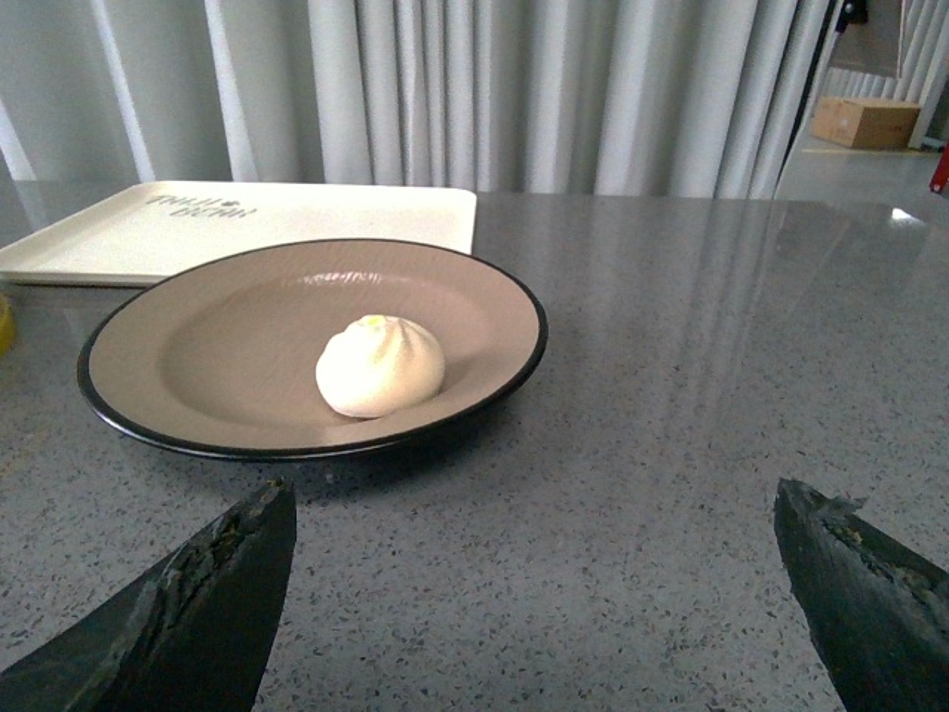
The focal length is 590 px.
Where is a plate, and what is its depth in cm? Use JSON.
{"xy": [199, 370], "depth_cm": 29.9}
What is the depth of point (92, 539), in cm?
23.5
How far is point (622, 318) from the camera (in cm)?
42.2
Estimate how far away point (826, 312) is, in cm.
44.0
